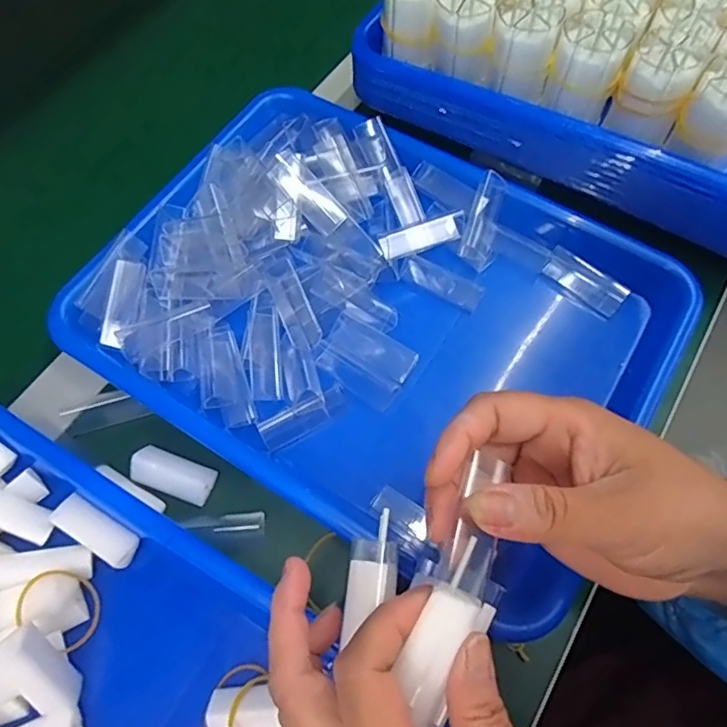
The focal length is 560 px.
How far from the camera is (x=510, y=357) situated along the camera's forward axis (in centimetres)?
35.2

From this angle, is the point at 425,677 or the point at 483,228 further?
the point at 483,228

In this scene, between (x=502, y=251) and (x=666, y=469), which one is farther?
(x=502, y=251)

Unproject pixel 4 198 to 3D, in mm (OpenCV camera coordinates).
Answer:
(-618, -283, 961)

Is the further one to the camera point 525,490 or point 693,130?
point 693,130

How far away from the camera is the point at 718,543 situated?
19.9cm

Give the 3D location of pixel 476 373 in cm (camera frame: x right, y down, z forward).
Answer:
(7.0, 0.6, 34.6)

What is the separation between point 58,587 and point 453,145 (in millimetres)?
365

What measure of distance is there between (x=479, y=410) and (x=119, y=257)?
0.817 feet

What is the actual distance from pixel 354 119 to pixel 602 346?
0.755 feet

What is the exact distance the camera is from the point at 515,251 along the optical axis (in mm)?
371

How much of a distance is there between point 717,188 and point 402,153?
19.3cm

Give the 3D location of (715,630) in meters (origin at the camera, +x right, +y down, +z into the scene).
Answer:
(0.162, 0.122, 0.256)

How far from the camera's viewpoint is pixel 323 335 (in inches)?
13.37

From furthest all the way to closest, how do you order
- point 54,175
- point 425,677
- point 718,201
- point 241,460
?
point 54,175
point 718,201
point 241,460
point 425,677

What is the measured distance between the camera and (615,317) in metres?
0.357

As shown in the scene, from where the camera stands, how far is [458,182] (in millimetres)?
378

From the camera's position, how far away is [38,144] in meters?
0.949

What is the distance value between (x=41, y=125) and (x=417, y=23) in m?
0.839

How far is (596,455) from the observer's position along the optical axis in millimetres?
214

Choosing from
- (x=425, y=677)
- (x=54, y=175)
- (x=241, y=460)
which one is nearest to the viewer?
(x=425, y=677)

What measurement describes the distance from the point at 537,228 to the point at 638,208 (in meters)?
0.064

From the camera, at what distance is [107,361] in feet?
1.060
